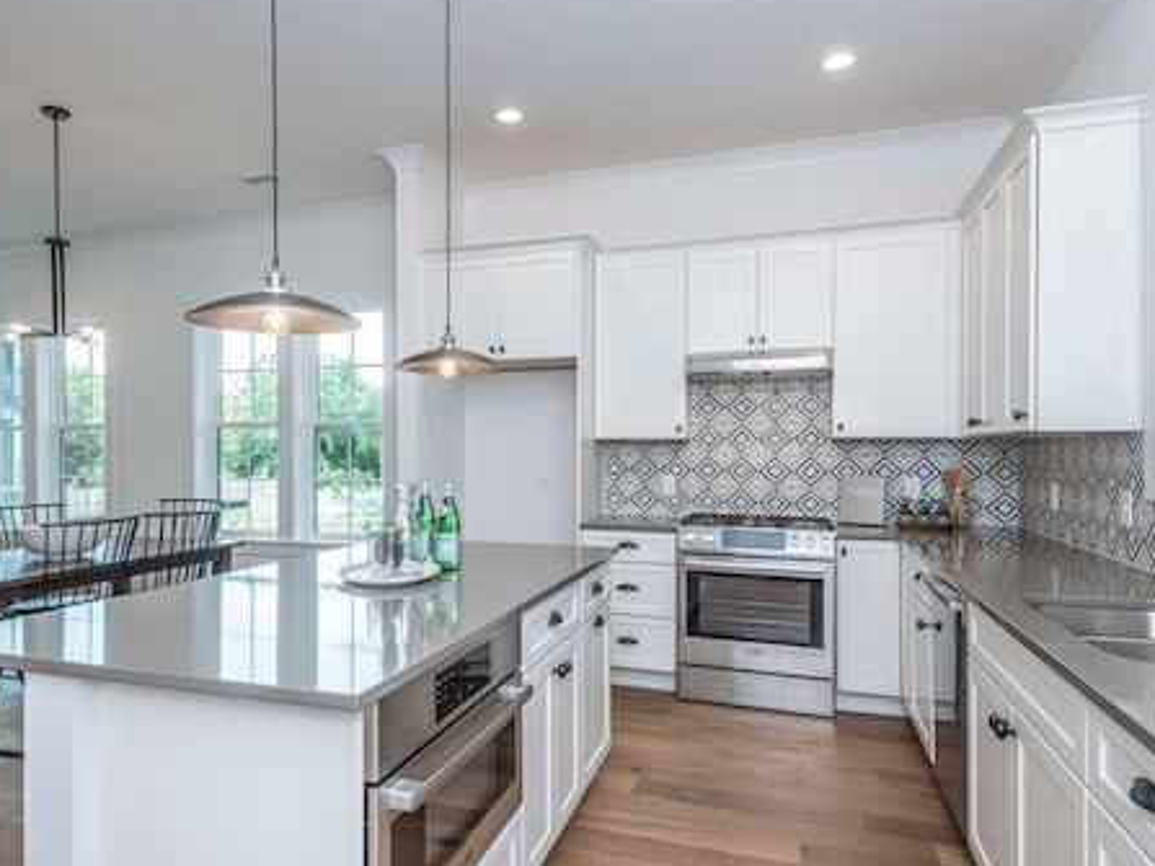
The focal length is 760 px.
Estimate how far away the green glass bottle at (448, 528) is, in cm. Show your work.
Endpoints: (448, 484), (448, 572)
Real size ~ 28.8 cm
Apparent size = 572 - 484 = 88 px
Depth = focal length * real size / apparent size = 760 * 28.8 / 88 = 248.7 cm
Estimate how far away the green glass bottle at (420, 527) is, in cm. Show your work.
Endpoints: (424, 483), (421, 561)
Real size ~ 26.2 cm
Apparent size = sqrt((424 - 421)**2 + (561 - 483)**2) = 78 px
Depth = focal length * real size / apparent size = 760 * 26.2 / 78 = 255.3 cm
